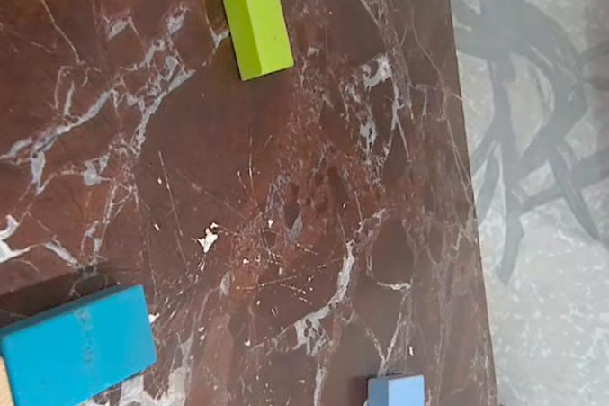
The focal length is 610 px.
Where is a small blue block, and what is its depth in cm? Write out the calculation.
Pixel: (79, 347)
Endpoints: (57, 308), (98, 391)
Size in the image = √((98 − 57)² + (391 − 308)²) = 93 px
Actual size ≈ 3.1 cm
Depth = focal length × actual size / size in the image = 610 × 3.1 / 93 = 20.3 cm
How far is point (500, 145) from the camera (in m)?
0.658
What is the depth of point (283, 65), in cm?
30.9
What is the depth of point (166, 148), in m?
0.261
